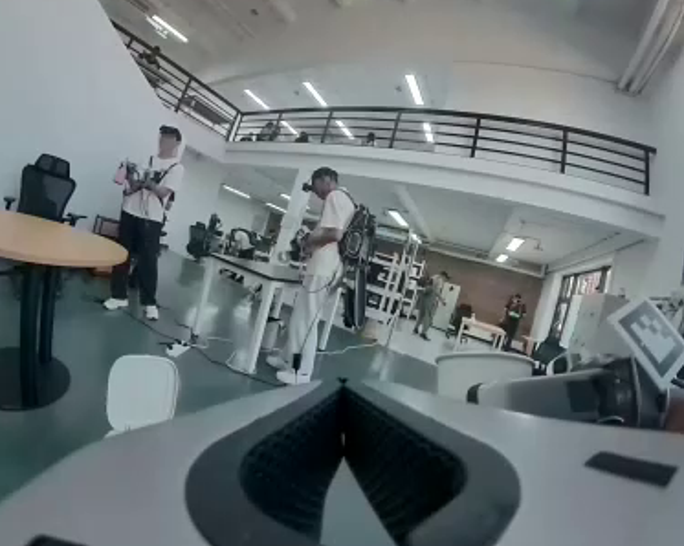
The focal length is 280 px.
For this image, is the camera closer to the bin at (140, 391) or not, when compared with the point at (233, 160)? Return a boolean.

True

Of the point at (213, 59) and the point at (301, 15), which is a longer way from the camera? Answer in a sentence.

The point at (213, 59) lies farther out.

